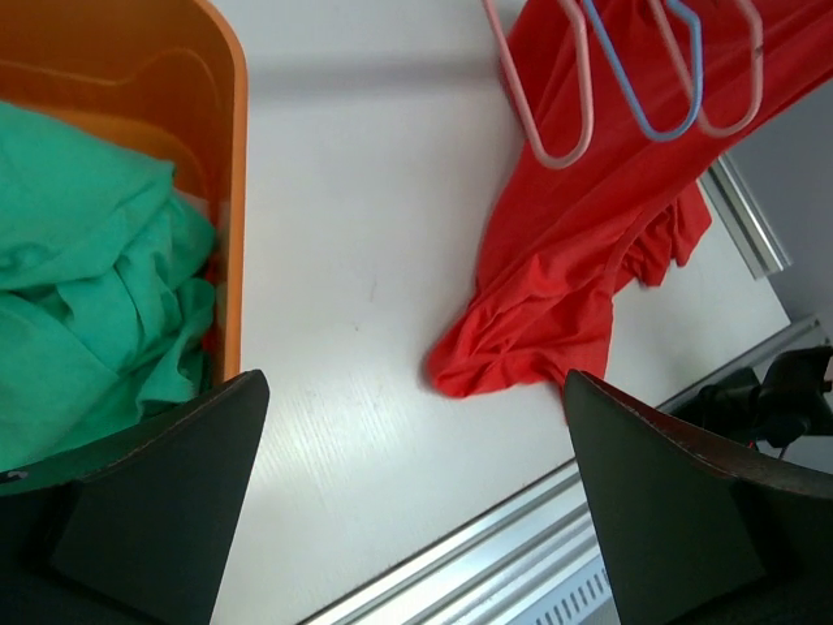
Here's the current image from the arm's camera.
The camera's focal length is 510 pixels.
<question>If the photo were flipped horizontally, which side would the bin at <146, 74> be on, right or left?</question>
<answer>right</answer>
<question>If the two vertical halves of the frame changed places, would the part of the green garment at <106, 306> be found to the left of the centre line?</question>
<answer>no</answer>
